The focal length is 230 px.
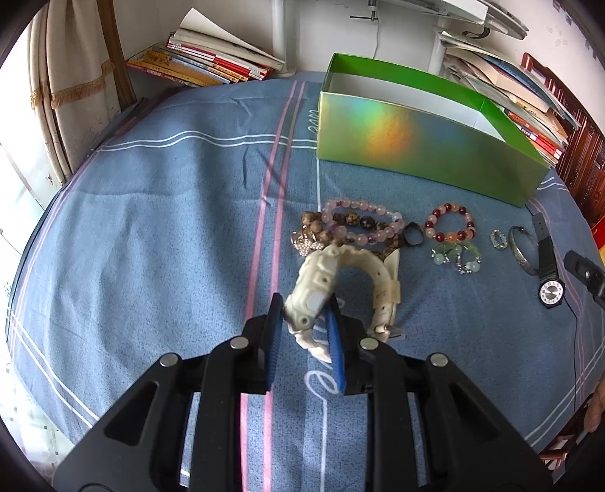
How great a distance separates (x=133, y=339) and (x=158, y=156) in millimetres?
217

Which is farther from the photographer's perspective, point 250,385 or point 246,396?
point 246,396

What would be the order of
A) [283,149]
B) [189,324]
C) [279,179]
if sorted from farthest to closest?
[283,149] > [279,179] > [189,324]

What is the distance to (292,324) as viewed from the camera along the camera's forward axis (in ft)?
0.35

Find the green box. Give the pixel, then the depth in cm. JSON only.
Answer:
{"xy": [416, 144], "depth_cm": 18.0}

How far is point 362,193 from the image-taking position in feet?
0.65

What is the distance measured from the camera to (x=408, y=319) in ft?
0.44

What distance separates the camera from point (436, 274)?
0.500 ft

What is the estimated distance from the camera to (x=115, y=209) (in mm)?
186

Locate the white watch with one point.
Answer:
[340,288]

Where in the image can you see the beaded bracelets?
[356, 223]

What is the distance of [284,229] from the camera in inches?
6.79

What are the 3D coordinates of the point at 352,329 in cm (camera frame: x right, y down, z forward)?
(2.1, 3.7, 9.0)

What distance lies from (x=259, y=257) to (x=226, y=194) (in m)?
0.07

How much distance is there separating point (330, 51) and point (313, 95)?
241 mm

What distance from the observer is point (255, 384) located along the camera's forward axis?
6.6 cm

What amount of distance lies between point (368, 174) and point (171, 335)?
0.698ft

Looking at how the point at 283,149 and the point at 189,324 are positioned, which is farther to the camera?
the point at 283,149

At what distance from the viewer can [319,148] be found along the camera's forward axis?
209mm

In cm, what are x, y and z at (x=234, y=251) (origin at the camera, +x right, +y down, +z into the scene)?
(-4.8, 0.8, 16.1)
